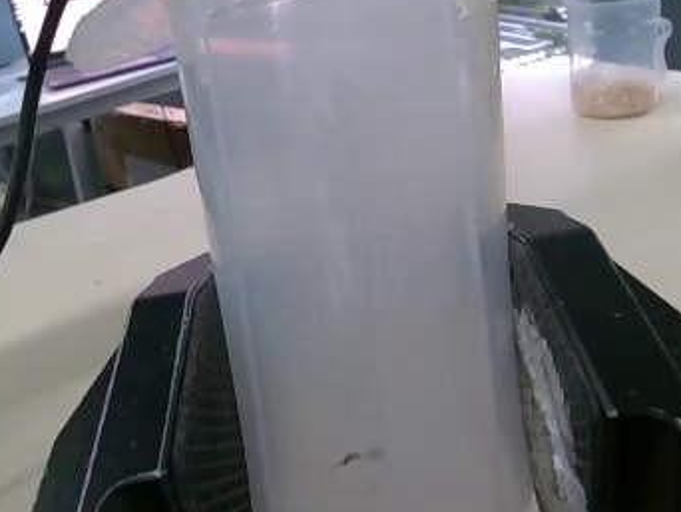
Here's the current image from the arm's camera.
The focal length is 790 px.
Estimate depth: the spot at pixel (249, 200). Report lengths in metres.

0.080 metres.

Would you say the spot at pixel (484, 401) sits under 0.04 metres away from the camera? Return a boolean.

False

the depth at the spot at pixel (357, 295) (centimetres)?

7.8 centimetres.

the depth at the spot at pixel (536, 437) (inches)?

3.2 inches.

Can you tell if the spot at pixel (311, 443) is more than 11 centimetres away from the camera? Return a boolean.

False

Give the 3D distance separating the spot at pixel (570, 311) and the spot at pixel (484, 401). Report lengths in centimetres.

1.7 centimetres.

